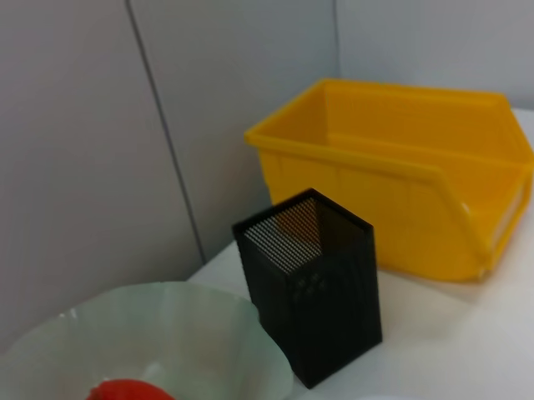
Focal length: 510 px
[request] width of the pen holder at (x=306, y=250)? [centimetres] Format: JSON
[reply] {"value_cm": 9.6}
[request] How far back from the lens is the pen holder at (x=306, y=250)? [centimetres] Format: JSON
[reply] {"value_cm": 40.5}
